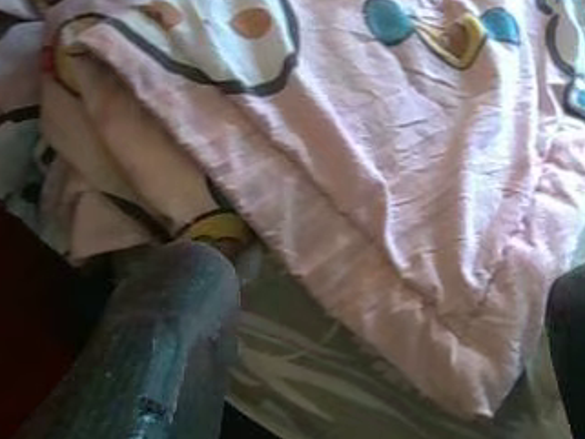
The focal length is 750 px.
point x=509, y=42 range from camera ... 0.62 m.
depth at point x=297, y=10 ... 0.61 m.
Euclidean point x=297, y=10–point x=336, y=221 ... 0.19 m.
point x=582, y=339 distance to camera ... 0.09 m.
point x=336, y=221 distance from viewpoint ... 0.53 m.
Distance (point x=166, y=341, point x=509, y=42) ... 0.60 m.
